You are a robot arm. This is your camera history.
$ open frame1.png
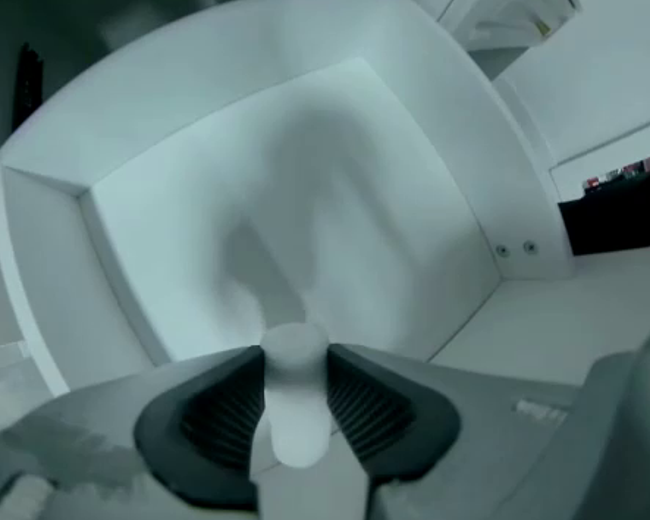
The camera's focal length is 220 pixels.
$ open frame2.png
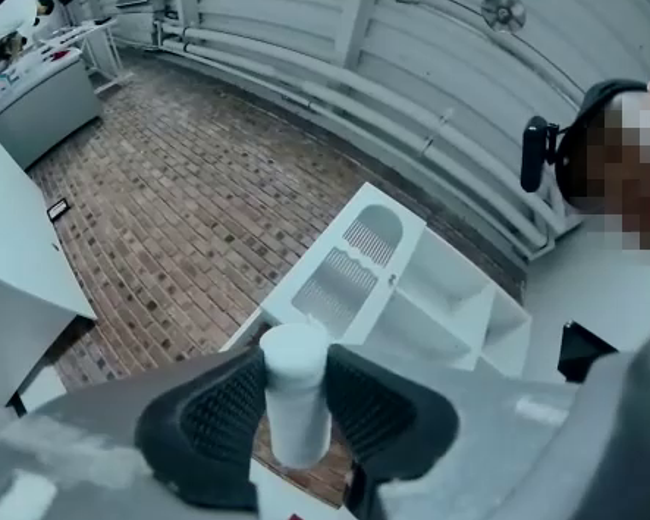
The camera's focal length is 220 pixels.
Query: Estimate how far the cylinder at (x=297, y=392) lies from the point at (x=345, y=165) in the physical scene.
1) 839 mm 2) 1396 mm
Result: 2
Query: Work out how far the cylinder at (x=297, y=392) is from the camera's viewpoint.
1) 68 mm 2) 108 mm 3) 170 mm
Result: 2
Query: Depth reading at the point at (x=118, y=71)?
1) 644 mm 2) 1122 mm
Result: 2
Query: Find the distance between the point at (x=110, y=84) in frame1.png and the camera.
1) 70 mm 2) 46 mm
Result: 1
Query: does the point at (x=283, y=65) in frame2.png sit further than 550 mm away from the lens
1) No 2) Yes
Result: 2
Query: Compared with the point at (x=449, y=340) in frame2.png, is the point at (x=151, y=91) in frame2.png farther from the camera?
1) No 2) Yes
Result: 2
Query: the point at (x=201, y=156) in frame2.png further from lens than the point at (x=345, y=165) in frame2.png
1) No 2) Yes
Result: 1
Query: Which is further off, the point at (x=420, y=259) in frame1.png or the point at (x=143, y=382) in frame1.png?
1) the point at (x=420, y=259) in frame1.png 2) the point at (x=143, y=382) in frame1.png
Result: 1
